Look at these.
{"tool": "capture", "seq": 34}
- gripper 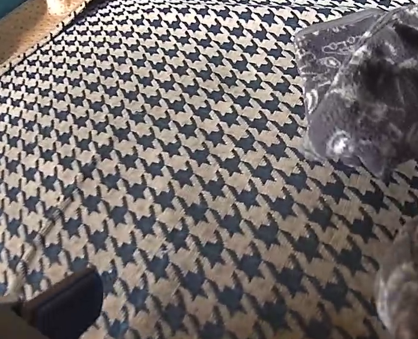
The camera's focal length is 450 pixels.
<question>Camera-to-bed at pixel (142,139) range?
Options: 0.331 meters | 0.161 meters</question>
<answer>0.331 meters</answer>
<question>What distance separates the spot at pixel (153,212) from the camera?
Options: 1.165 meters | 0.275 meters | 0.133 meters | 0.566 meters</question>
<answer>0.275 meters</answer>
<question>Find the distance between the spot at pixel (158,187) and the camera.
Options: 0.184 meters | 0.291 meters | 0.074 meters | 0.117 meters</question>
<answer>0.291 meters</answer>
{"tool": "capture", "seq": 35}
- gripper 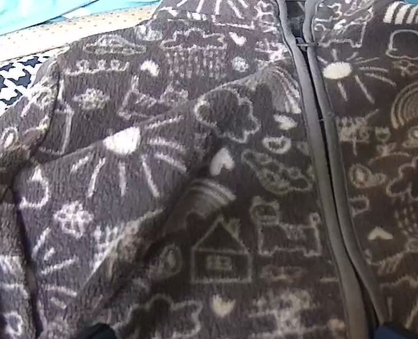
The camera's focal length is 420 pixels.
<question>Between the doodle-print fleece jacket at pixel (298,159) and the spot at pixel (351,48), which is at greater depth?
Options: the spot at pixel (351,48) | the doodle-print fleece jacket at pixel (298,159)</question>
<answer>the spot at pixel (351,48)</answer>
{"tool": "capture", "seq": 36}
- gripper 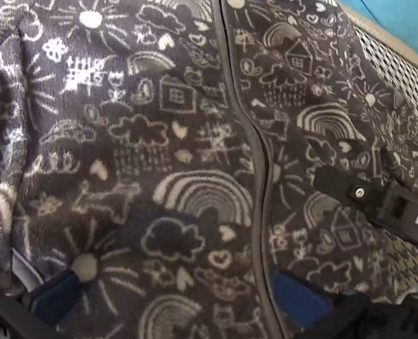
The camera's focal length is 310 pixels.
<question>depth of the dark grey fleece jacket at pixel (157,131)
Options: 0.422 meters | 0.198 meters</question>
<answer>0.198 meters</answer>
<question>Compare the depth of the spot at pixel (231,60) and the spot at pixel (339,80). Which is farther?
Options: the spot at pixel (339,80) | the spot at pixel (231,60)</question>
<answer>the spot at pixel (339,80)</answer>
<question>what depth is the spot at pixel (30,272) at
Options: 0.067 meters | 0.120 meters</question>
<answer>0.120 meters</answer>
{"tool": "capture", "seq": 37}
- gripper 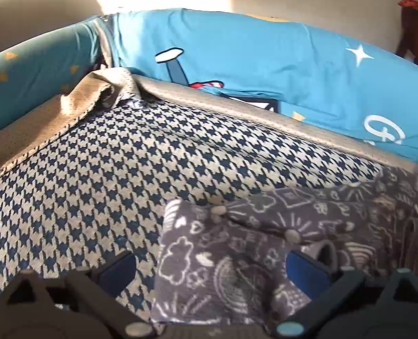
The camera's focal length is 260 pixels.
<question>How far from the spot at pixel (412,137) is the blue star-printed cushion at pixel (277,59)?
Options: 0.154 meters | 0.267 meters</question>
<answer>0.267 meters</answer>
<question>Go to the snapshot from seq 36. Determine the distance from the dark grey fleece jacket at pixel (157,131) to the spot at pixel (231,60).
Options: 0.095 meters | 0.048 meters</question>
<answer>0.095 meters</answer>
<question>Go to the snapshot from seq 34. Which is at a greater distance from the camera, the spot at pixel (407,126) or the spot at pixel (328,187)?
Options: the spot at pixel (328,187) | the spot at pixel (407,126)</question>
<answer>the spot at pixel (328,187)</answer>
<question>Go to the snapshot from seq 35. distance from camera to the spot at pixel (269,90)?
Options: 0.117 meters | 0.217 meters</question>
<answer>0.217 meters</answer>
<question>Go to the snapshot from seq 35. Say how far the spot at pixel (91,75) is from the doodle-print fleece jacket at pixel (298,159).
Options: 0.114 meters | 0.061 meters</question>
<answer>0.114 meters</answer>
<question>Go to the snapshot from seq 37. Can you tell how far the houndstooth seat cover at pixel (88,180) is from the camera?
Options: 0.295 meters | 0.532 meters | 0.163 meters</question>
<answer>0.295 meters</answer>
